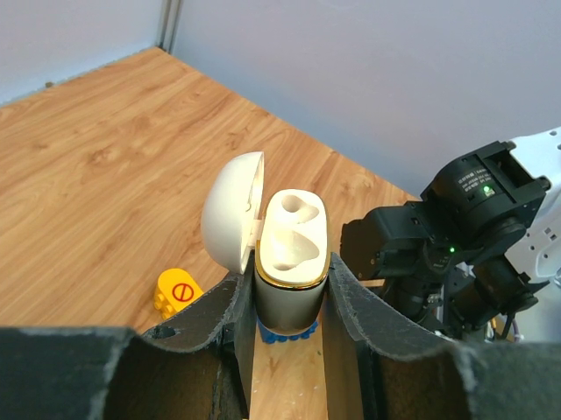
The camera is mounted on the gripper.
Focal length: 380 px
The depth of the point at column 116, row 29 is 70.9 cm.
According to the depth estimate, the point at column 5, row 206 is 44.8 cm from the camera.
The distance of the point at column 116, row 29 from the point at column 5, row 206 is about 42.2 cm.
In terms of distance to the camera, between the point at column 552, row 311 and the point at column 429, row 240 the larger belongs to the point at column 552, row 311.
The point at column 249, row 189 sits 11.5 cm from the camera.
